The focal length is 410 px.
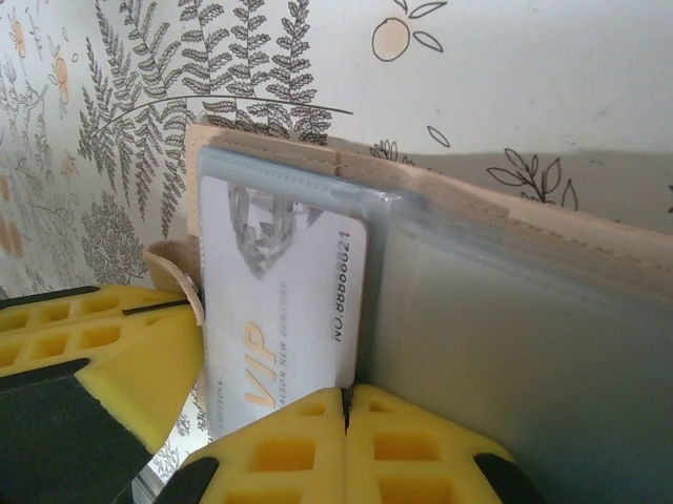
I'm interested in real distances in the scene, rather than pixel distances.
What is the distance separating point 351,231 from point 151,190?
105 mm

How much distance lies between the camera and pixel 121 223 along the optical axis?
0.18m

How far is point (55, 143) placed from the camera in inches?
8.32

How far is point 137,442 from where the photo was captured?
0.366 feet

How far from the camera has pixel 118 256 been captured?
187mm

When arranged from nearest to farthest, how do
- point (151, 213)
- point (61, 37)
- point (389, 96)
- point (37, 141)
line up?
1. point (389, 96)
2. point (151, 213)
3. point (61, 37)
4. point (37, 141)

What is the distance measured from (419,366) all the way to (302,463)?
2.8 cm

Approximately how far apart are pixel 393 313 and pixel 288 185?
0.114 ft

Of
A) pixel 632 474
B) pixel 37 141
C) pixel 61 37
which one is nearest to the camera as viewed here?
pixel 632 474

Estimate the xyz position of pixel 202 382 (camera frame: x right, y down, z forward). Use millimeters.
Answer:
(-51, 49, 151)

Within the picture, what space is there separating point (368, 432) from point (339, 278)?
0.03 m

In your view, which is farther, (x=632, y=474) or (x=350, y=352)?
(x=350, y=352)

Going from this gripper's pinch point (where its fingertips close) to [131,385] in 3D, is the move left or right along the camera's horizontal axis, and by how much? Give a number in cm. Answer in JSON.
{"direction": "left", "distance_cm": 5.6}

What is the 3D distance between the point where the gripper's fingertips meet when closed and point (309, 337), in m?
0.02

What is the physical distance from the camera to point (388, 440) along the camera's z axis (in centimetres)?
7.0

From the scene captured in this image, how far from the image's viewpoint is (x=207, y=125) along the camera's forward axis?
0.401 feet

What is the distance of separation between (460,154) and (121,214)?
15.4 centimetres

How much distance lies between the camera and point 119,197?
0.567 ft

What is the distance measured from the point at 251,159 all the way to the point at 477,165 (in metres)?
0.05

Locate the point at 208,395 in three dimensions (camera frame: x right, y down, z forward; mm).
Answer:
(-42, 46, 131)

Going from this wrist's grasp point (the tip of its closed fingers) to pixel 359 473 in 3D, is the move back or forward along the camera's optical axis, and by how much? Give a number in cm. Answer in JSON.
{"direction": "back", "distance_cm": 3.5}

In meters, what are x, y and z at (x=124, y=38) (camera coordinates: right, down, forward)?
(-0.076, -0.076, 0.144)

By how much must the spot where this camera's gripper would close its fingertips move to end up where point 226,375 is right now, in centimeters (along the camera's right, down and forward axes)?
(-3.5, 0.1, 2.8)

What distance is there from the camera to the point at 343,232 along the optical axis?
80 millimetres

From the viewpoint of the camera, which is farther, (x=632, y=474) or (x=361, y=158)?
(x=361, y=158)

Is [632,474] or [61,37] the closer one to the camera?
[632,474]

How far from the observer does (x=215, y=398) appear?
128 mm
